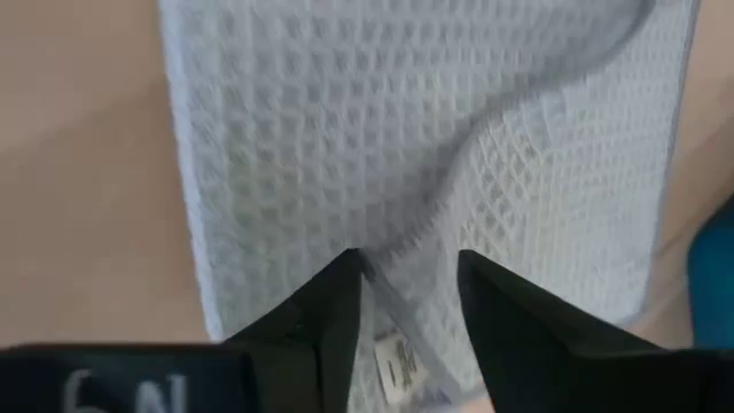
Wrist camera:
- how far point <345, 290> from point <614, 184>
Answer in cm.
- 15.7 cm
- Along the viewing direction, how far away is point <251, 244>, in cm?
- 10.2 cm
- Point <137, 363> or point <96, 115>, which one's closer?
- Point <137, 363>
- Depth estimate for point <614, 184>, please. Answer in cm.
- 17.6 cm
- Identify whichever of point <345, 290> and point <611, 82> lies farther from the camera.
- Point <611, 82>
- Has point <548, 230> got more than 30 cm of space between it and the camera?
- No
